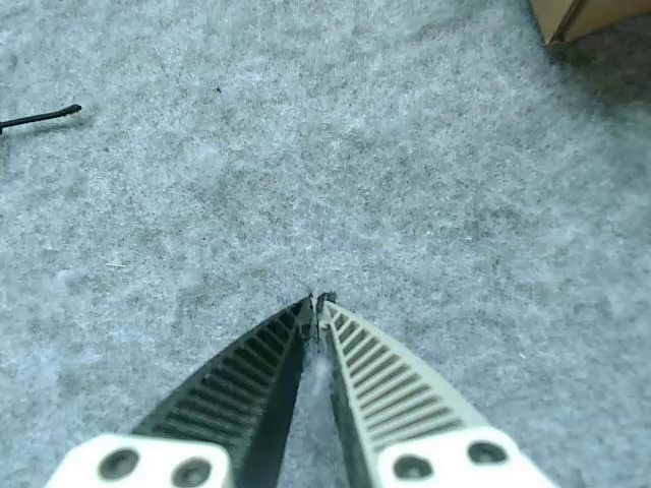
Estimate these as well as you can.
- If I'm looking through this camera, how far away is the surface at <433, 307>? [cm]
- Looks like 13.1 cm.
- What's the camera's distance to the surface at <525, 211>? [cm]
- Close to 12.8 cm.
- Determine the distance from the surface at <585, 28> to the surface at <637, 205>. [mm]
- approx 50 mm
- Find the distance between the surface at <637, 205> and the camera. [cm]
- It's 12.3 cm away.
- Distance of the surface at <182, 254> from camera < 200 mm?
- yes
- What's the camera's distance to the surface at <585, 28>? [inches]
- It's 4.9 in away.
